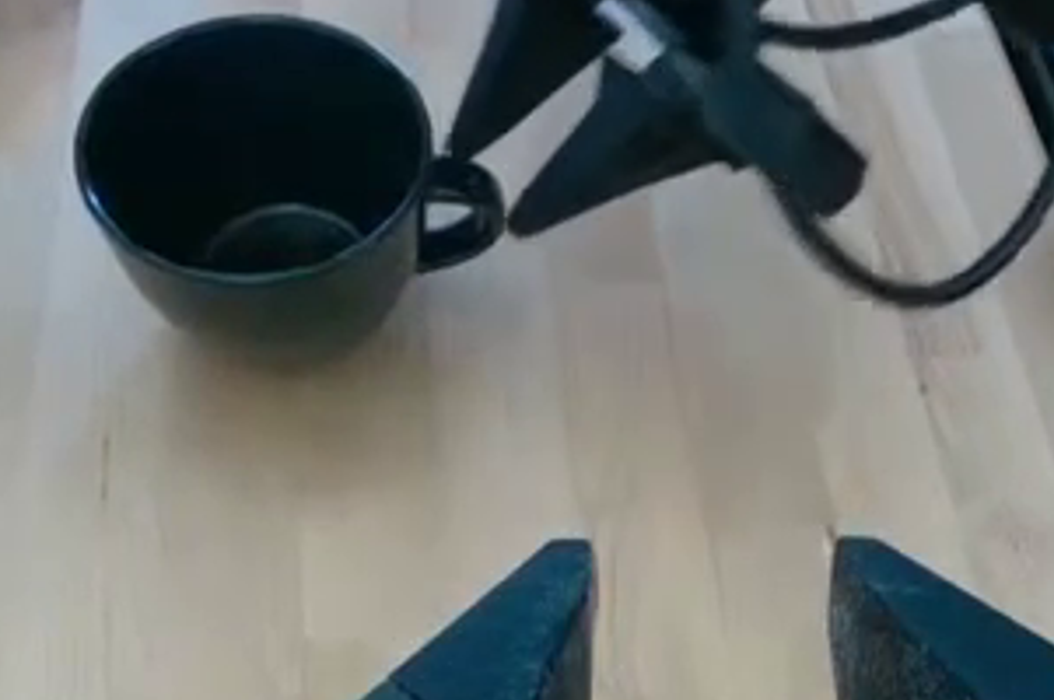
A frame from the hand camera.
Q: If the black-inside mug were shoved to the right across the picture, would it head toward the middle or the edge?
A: the middle
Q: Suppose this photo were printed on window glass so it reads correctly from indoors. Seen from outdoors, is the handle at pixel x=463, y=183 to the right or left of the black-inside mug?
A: left
